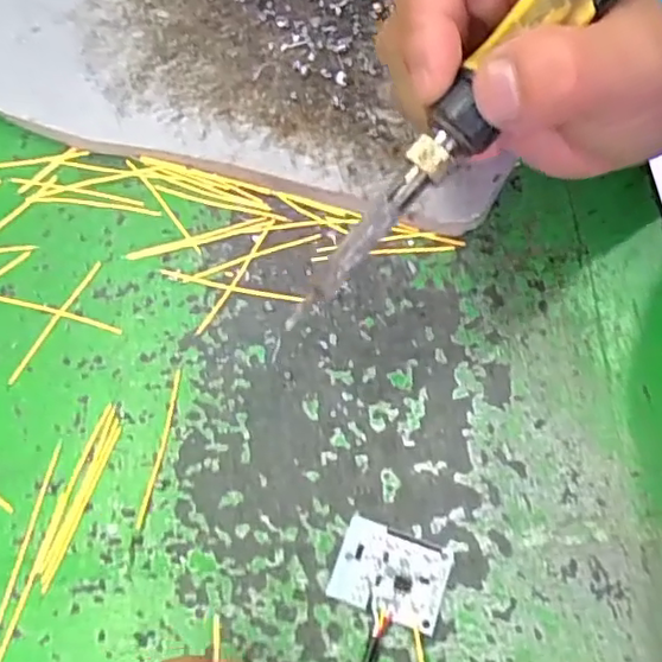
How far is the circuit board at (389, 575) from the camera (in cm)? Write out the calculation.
Opposite edges: (337, 553), (443, 595)
True span ≈ 3.3 cm
Apparent span = √((443 − 337)² + (595 − 553)²) = 114 px
Focal length ≈ 700 px
Distance = focal length × true span ÷ apparent span = 700 × 3.3 ÷ 114 = 20.3 cm
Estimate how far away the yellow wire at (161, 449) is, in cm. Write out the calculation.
Opposite edges: (181, 371), (139, 530)
True span ≈ 5.3 cm
Apparent span = √((181 − 139)² + (530 − 371)²) = 164 px
Distance = focal length × true span ÷ apparent span = 700 × 5.3 ÷ 164 = 22.6 cm
